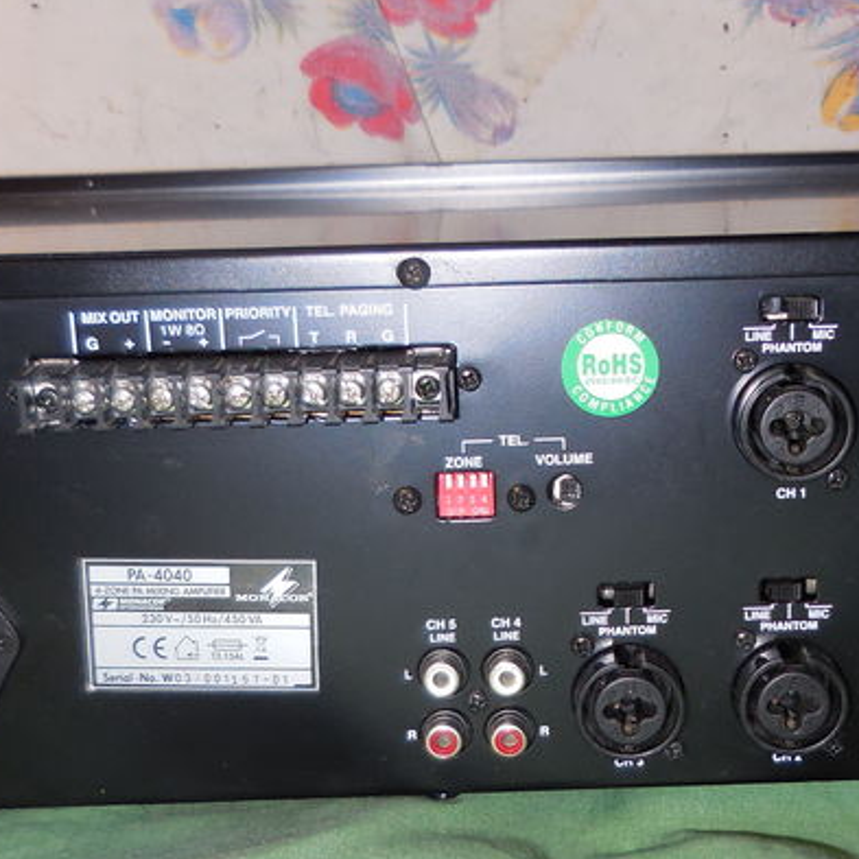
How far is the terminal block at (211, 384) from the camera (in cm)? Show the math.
Edge pixels: (14, 394), (458, 384)
Actual size ≈ 9.1 cm
Size in the image = √((458 - 14)² + (394 - 384)²) = 444 px
Focal length ≈ 1580 px
Depth = focal length · actual size / size in the image = 1580 · 9.1 / 444 = 32.4 cm
